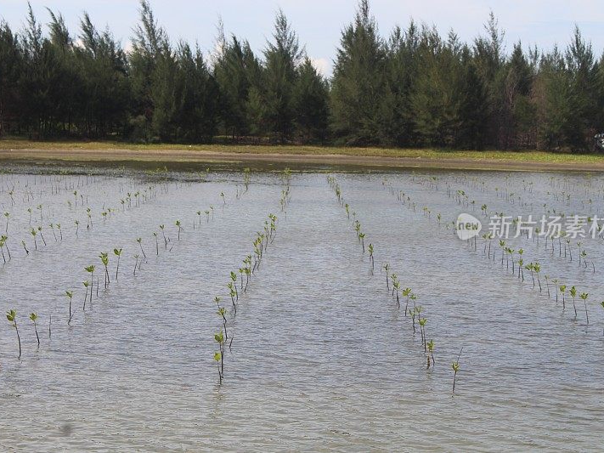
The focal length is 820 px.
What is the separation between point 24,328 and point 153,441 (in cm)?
312

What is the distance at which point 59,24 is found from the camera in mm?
62068

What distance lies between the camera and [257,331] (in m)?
8.08

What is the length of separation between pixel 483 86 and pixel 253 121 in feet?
48.0

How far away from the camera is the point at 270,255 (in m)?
12.7

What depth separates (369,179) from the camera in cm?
3008

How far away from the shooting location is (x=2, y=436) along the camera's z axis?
5.38 meters

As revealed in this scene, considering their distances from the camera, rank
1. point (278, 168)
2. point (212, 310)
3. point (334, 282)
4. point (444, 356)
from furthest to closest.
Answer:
point (278, 168)
point (334, 282)
point (212, 310)
point (444, 356)

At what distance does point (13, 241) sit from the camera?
13.3 m

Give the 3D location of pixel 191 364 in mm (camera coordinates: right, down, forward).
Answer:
(-945, 1177, 6992)

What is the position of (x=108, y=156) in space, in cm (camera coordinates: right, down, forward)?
(-1025, -369, 4326)

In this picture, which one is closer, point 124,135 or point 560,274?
point 560,274

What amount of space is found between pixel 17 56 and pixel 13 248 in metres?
40.5

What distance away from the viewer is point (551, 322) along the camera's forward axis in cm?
870

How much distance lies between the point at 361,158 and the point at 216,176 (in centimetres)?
1849

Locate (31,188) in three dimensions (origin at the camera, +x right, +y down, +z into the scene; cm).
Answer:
(-765, -108, 2309)

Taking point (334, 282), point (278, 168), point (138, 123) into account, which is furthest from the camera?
point (138, 123)

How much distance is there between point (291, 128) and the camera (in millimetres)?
54128

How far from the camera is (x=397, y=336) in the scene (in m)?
8.04

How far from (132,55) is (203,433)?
50253 mm

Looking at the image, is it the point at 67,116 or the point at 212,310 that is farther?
the point at 67,116

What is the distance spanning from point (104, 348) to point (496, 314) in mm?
4297

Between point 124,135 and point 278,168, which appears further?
point 124,135
